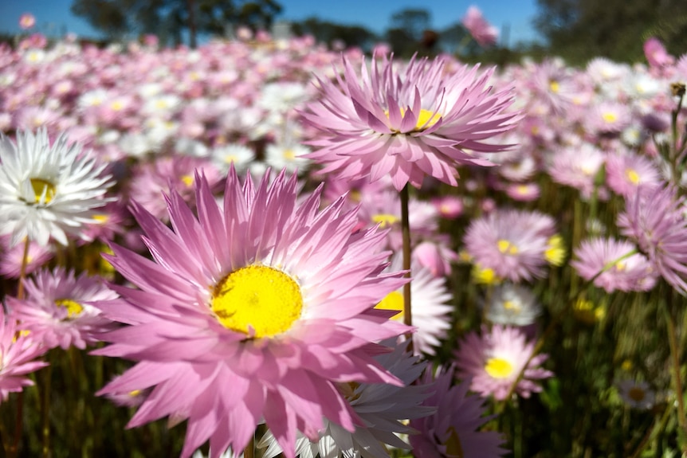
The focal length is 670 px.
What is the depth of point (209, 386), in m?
0.104
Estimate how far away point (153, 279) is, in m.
0.112
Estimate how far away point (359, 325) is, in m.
0.109
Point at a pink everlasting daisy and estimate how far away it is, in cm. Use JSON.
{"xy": [406, 120], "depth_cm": 14.0}
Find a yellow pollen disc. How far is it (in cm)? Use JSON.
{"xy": [257, 301], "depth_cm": 12.0}
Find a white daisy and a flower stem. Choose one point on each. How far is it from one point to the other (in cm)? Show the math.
White daisy: pixel (422, 306), depth ≈ 19.6 cm
Flower stem: pixel (406, 253), depth ≈ 14.7 cm
Offset across the image ≈ 2.0 cm
Depth offset = 19.6 - 14.7 = 4.9 cm
Distance = √(offset across the image² + depth offset²) = √(2.0² + 4.9²) = 5.3 cm
